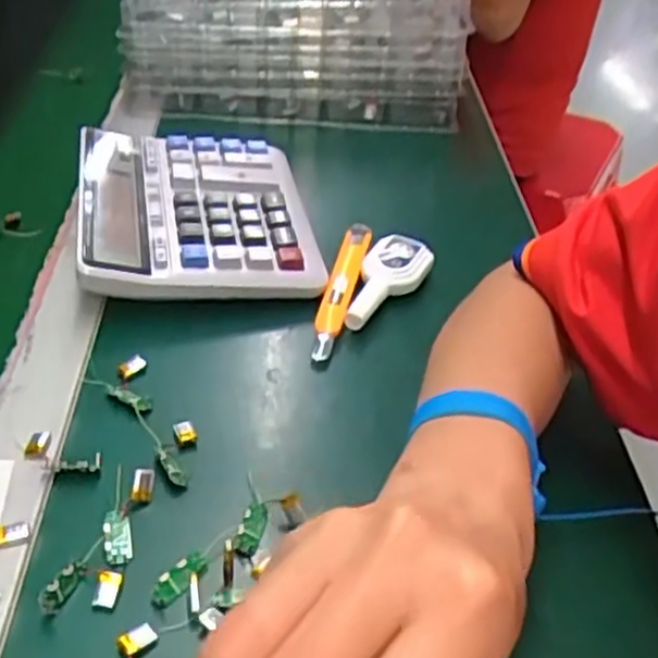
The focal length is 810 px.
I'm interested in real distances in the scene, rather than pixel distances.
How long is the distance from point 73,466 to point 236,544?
0.09 meters

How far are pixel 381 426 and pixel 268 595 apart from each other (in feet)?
0.90

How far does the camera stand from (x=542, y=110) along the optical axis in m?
1.08

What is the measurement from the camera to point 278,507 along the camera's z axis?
0.39m

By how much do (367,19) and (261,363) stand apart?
34.7cm

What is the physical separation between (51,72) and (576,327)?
1.981 feet

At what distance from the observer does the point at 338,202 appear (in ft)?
2.47

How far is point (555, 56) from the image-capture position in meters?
1.03

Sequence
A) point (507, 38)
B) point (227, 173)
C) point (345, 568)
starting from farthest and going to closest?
point (507, 38)
point (227, 173)
point (345, 568)

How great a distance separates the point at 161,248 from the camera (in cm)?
49.7

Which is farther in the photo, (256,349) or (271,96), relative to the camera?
(271,96)

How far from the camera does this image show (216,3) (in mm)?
682

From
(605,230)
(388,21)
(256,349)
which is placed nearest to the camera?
(605,230)

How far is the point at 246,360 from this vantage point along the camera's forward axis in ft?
1.55

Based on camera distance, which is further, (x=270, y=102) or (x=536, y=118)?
(x=536, y=118)

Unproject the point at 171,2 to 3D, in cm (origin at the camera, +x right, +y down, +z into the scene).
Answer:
(-13.4, -27.7, 68.6)

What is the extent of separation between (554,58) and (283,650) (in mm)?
988

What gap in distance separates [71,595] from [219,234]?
246mm

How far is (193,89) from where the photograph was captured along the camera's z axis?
69.6 centimetres

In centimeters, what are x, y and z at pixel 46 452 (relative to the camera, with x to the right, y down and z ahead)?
(-14.3, 6.3, 40.6)

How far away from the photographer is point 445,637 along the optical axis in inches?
7.27

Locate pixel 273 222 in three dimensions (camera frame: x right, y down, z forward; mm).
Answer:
(-37, -71, 542)

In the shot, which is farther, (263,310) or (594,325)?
(263,310)
